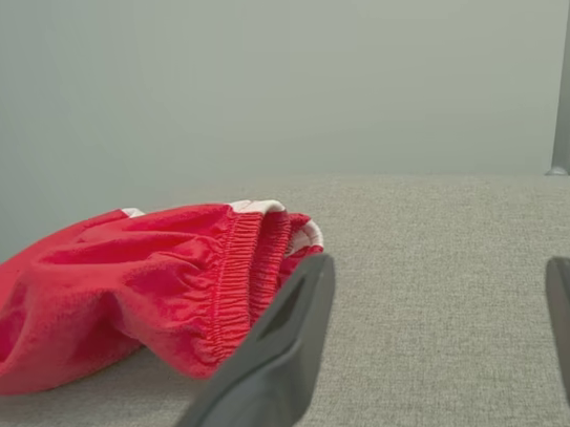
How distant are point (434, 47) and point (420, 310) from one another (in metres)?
0.510

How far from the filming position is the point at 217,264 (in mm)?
277

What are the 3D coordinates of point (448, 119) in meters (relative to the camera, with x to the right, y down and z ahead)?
(0.236, -0.140, 0.725)

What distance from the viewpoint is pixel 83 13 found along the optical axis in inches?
31.23

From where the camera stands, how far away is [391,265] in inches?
12.78

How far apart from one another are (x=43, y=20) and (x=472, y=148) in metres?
0.624

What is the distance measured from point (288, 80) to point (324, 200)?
0.375 m

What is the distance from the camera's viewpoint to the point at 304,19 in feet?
2.356

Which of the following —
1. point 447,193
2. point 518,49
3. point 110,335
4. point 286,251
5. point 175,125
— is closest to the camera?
point 110,335

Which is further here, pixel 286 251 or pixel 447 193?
pixel 447 193

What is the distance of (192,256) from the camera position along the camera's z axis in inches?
11.03

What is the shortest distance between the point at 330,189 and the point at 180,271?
0.220m

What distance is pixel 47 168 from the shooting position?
929mm

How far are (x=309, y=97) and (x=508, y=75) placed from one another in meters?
0.286

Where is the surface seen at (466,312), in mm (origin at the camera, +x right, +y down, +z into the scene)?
(100, 55, 272)

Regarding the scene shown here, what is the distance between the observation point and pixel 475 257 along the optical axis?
315 millimetres

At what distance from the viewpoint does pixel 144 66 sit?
808 mm

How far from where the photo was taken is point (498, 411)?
21.2 cm

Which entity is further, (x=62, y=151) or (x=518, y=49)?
(x=62, y=151)

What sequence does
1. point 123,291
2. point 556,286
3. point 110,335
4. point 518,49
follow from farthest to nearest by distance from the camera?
point 518,49 → point 110,335 → point 123,291 → point 556,286

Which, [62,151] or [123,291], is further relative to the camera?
[62,151]

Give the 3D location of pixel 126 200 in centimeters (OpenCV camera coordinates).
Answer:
(-24.6, -1.8, 92.0)

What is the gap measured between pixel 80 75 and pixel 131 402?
0.669 meters
